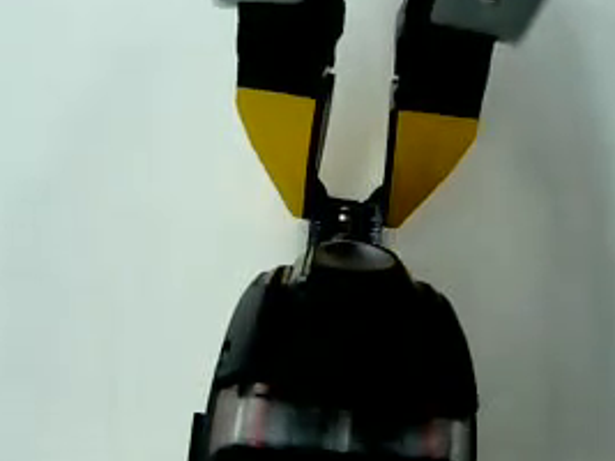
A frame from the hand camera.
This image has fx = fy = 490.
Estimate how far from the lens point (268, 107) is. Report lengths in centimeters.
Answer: 12.0
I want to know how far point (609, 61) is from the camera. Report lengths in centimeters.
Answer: 19.7
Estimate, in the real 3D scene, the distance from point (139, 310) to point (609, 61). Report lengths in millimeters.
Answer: 236
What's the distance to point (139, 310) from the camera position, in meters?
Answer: 0.150
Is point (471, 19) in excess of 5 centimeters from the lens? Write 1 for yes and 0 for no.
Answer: 1
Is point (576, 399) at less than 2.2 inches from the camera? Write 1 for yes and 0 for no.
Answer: 0
